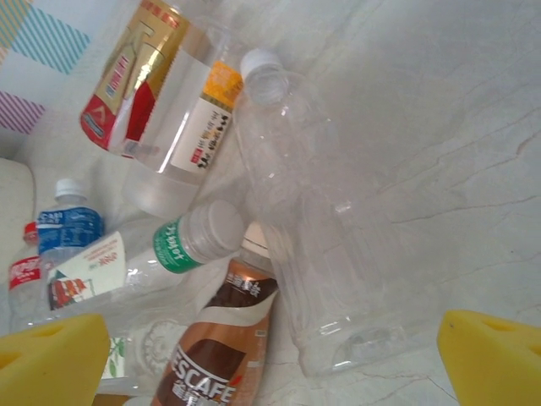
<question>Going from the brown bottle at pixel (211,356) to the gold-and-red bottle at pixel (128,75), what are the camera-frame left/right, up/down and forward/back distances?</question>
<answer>0.088 m to the left, then 0.199 m up, then 0.095 m forward.</answer>
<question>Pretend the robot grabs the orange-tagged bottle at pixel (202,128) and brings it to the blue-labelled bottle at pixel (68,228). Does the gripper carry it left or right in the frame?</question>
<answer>Left.</answer>
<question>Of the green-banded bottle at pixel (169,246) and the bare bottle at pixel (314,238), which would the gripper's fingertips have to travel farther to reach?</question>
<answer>The green-banded bottle.</answer>
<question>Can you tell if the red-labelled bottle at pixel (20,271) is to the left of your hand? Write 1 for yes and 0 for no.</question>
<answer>1</answer>
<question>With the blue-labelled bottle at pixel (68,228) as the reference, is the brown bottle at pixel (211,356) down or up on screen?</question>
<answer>Down.</answer>
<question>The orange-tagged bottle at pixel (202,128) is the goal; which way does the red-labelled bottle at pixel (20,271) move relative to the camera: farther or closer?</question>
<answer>Closer.</answer>
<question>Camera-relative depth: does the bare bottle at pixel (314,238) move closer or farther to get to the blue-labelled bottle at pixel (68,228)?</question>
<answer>Farther.</answer>
